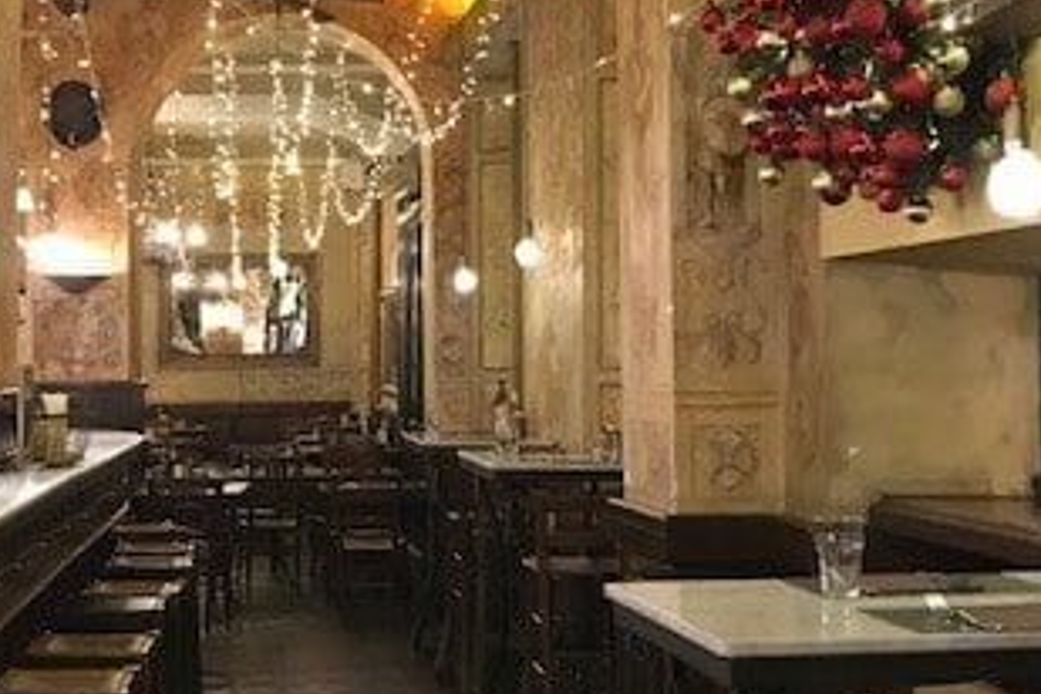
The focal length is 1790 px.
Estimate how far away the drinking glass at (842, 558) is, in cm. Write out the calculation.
Edge pixels: (837, 518), (845, 599)
Actual span ≈ 14.7 cm
Apparent span = √((845 - 837)² + (599 - 518)²) = 81 px
Distance from the camera = focal length × actual span / apparent span = 1790 × 14.7 / 81 = 324.9 cm
